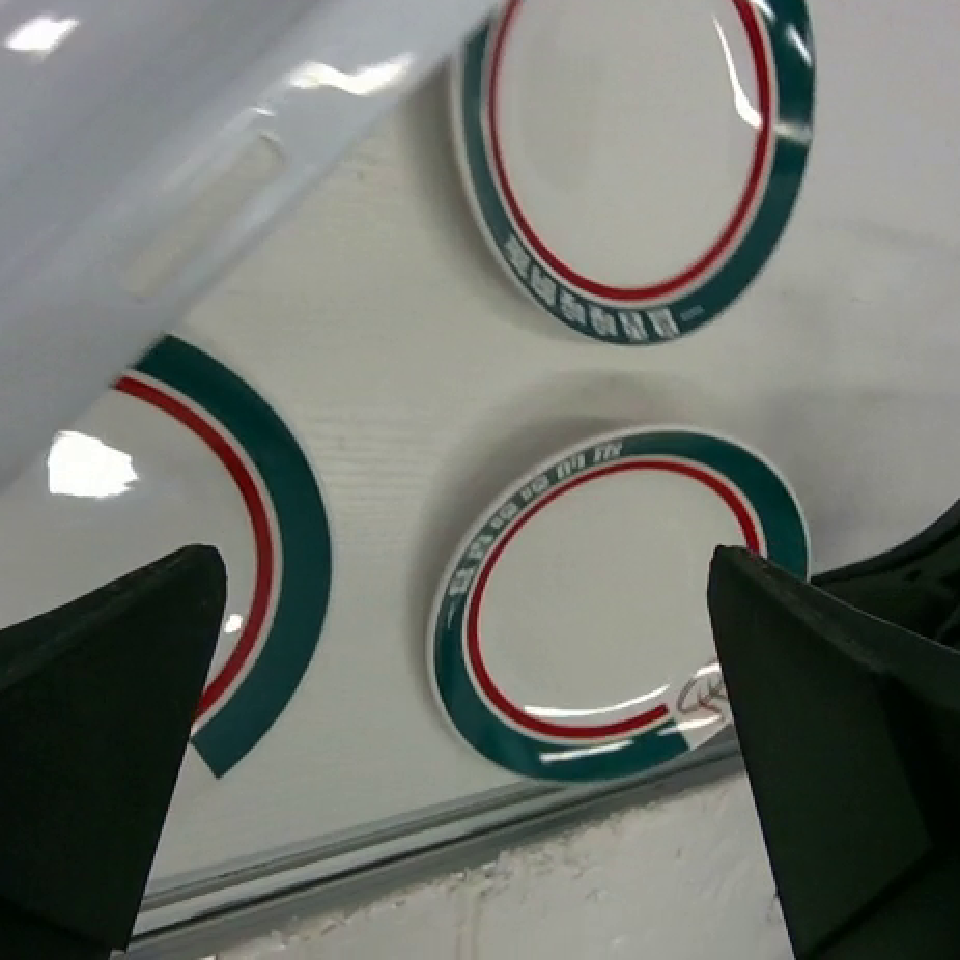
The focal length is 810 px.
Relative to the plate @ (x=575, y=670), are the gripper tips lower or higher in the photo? Higher.
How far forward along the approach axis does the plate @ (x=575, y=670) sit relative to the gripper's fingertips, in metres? 0.108 m.
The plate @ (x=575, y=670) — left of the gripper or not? No.
